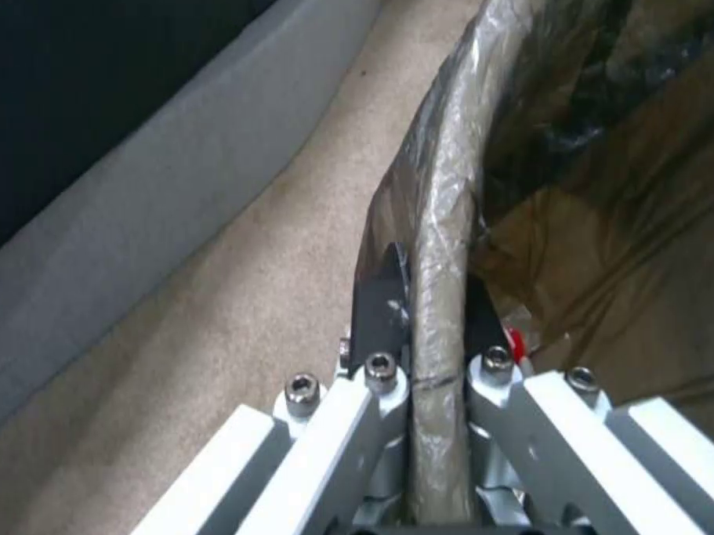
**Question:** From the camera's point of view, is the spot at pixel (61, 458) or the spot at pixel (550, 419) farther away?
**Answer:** The spot at pixel (61, 458).

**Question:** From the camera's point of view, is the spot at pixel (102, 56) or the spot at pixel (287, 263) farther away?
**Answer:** The spot at pixel (287, 263).

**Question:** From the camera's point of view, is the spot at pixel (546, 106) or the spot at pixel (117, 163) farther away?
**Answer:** The spot at pixel (117, 163).

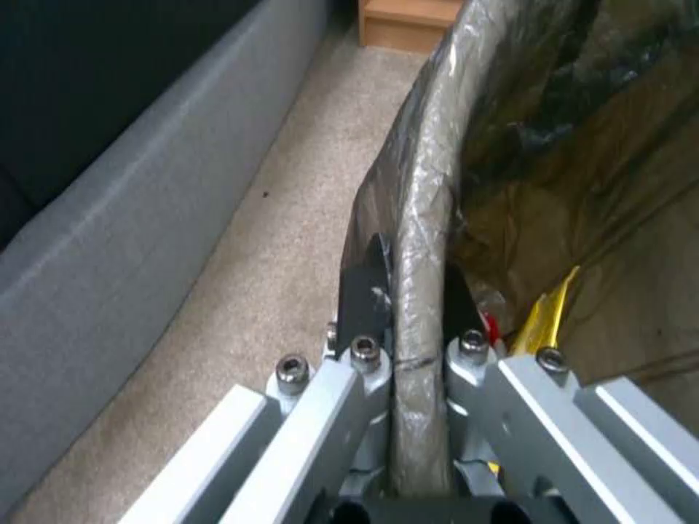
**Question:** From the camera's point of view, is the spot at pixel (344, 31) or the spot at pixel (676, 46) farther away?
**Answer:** The spot at pixel (344, 31).

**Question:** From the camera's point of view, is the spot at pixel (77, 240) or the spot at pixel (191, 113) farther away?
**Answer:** The spot at pixel (191, 113).

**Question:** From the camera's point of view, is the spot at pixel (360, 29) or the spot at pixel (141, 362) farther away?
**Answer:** The spot at pixel (360, 29).

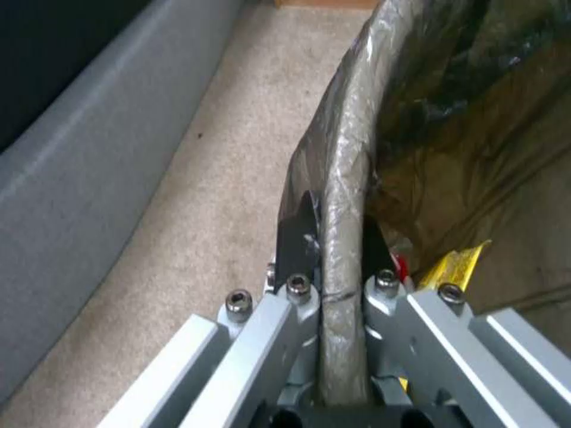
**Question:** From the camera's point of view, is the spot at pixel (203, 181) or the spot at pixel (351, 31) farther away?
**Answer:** The spot at pixel (351, 31).

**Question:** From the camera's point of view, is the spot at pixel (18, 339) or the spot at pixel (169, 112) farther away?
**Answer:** The spot at pixel (169, 112).

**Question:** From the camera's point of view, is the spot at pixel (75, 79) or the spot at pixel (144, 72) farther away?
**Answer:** The spot at pixel (144, 72).

